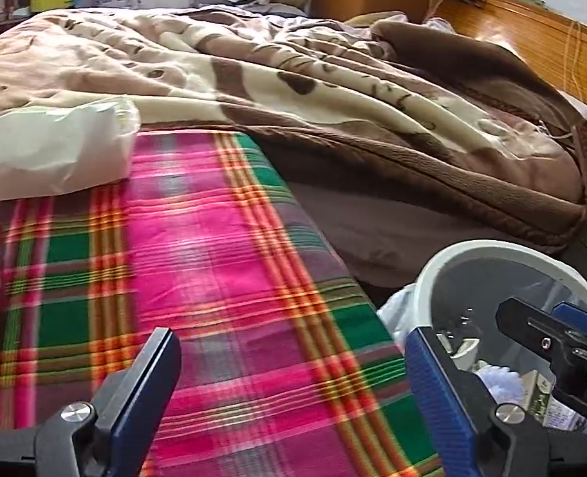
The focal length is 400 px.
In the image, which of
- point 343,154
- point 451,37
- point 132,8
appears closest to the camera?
point 343,154

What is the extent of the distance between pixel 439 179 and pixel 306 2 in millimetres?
2221

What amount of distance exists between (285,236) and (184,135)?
0.19 metres

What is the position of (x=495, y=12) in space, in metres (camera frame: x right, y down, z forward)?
(0.925, -1.026, 1.427)

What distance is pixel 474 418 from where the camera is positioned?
74 millimetres

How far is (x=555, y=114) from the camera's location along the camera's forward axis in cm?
87.2

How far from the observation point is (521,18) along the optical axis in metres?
1.29

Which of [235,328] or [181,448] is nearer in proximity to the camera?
[181,448]

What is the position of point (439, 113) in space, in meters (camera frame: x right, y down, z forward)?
(0.293, -0.249, 0.729)

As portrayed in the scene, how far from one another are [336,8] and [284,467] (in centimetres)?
238.3

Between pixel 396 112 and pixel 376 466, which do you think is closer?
pixel 376 466

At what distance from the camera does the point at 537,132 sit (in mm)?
809

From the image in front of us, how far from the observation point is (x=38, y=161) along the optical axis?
28.1cm

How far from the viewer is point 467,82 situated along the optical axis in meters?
1.03

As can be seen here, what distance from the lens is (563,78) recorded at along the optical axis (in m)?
1.14

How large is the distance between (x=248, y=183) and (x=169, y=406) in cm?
22.7

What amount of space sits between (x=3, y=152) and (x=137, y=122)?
13.2 centimetres

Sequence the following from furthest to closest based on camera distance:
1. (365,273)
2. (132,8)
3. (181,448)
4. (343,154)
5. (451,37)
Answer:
1. (132,8)
2. (451,37)
3. (365,273)
4. (343,154)
5. (181,448)

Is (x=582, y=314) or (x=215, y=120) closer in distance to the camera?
(x=582, y=314)

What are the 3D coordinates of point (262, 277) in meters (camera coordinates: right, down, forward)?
(-0.022, 0.028, 0.280)

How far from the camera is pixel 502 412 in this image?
0.243ft

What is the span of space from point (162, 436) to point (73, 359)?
73 mm

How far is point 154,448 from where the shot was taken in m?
0.17
